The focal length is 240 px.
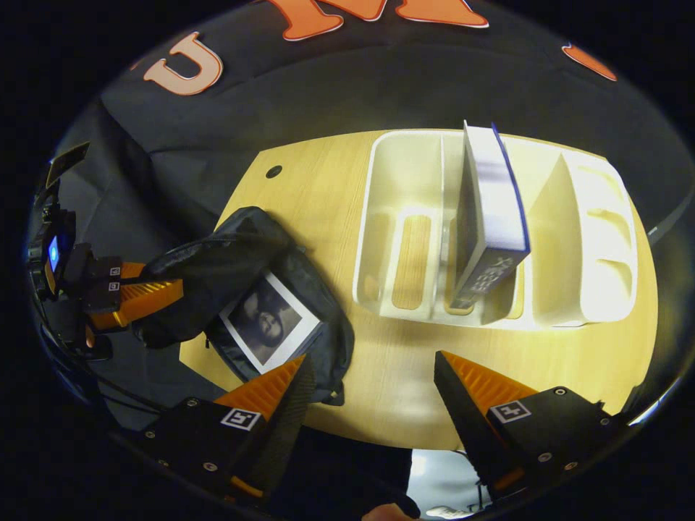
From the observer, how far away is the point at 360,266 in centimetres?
24.4

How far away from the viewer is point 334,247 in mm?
423

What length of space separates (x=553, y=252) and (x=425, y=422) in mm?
319

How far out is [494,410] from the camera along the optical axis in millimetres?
56

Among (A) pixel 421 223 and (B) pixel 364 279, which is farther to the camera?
(A) pixel 421 223

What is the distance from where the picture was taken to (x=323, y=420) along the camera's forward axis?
290 mm

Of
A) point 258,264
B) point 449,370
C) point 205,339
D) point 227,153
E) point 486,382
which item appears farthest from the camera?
point 227,153

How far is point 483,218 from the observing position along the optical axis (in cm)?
12.0

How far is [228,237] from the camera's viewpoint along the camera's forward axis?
0.27 meters

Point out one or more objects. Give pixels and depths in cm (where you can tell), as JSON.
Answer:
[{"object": "bookshelf", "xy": [580, 246]}, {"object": "open schoolbag", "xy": [323, 340], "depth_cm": 32.2}, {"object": "wooden table", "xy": [407, 398], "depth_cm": 25.9}]

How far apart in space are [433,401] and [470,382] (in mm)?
223

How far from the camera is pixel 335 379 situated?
307 millimetres

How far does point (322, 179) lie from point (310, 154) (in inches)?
6.07

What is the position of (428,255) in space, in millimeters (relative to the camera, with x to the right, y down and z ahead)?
(127, -9, 346)

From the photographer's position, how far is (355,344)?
331 millimetres

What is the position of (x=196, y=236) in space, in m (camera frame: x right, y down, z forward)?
(-0.629, -0.114, 0.807)

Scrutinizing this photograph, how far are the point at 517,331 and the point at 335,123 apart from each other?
648 mm

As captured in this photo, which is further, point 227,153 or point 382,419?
point 227,153
